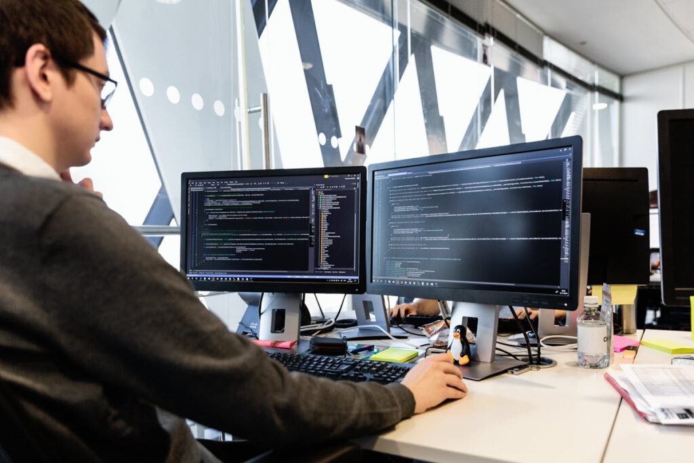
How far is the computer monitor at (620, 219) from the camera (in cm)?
168.4
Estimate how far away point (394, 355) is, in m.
1.359
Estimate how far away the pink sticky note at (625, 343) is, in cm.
152.5
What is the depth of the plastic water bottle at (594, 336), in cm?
126.9
